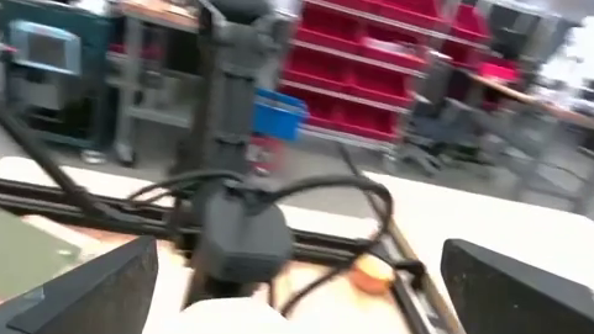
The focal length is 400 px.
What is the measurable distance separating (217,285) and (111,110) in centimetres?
239.7

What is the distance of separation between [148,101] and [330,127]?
148.9 centimetres

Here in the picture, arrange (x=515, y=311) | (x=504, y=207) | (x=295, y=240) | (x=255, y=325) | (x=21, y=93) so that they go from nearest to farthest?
(x=515, y=311)
(x=255, y=325)
(x=295, y=240)
(x=504, y=207)
(x=21, y=93)

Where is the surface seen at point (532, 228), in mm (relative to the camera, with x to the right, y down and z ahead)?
(599, 159, 1058)

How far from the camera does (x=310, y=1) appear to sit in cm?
296.3

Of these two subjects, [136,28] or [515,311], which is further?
[136,28]

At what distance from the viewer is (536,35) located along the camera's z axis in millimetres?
3978

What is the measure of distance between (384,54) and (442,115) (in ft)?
2.784

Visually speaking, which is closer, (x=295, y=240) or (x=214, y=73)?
(x=214, y=73)

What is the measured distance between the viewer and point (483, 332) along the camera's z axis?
0.091m

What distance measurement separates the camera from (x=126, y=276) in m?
0.082

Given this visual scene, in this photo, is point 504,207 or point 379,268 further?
point 504,207

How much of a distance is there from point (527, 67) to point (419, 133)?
995 millimetres

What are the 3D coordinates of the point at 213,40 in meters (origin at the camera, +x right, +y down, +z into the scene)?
(-0.080, -0.121, 0.376)

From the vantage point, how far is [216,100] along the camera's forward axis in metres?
0.376

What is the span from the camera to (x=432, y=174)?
11.381 feet

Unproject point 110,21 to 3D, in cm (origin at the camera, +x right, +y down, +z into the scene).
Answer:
(-101.6, -79.4, 210.4)

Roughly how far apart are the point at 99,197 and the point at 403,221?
62.2 cm

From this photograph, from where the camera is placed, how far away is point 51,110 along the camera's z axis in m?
2.227

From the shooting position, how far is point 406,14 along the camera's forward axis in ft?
10.181

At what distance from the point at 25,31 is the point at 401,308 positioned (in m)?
2.276

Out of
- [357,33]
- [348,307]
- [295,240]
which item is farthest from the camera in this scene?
[357,33]

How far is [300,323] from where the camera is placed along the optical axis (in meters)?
0.549
